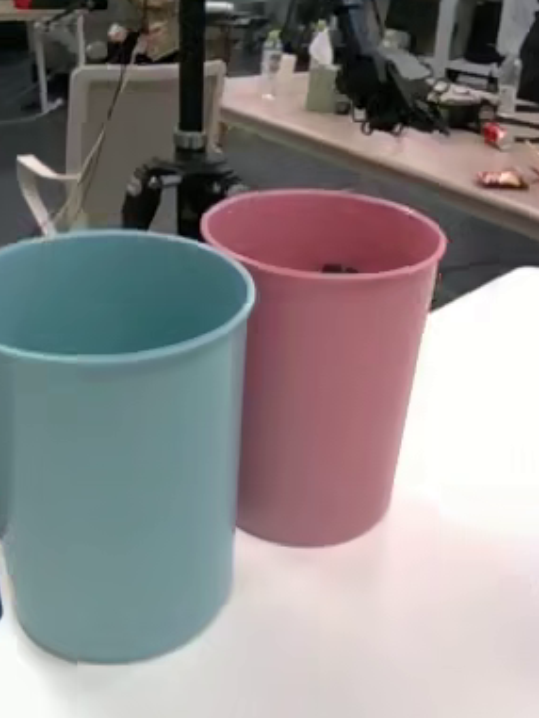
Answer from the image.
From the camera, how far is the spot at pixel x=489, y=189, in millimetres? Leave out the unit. 1690
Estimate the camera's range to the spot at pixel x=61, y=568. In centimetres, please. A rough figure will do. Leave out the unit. 41
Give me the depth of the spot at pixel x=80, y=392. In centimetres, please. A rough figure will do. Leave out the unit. 34
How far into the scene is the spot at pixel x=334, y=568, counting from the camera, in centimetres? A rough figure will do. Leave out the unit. 53
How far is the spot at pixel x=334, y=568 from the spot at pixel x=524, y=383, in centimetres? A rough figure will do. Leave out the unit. 35
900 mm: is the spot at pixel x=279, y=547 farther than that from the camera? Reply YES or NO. NO
